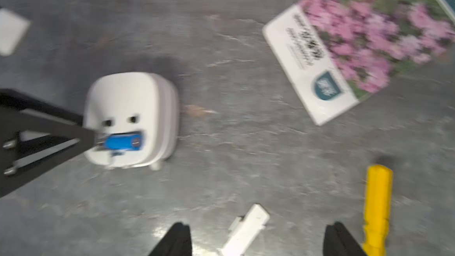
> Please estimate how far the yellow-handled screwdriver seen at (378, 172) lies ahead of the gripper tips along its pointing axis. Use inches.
about 4.1 inches
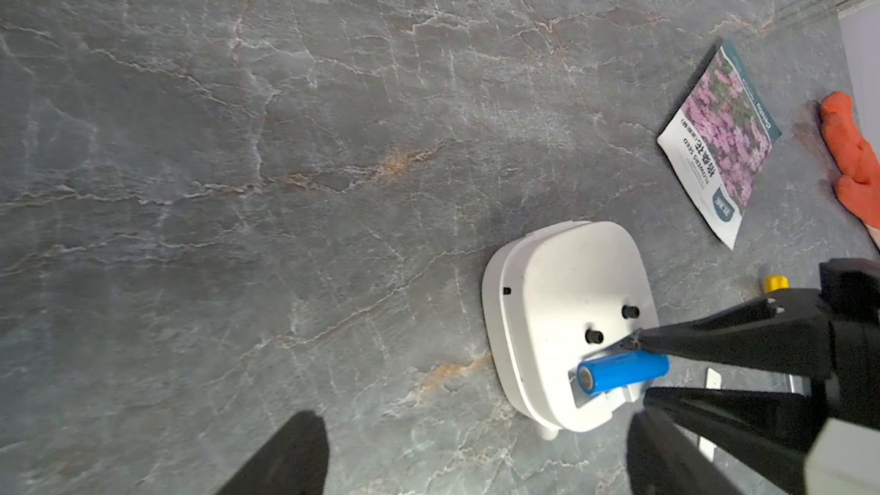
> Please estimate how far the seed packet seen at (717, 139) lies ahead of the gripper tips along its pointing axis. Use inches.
about 10.9 inches
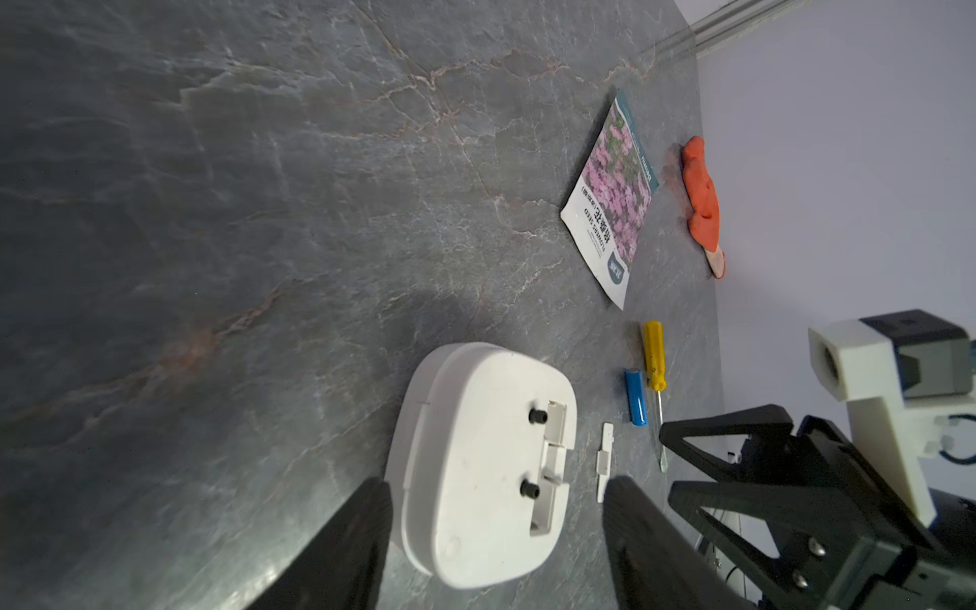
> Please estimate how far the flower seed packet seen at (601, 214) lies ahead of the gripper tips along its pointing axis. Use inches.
about 8.7 inches
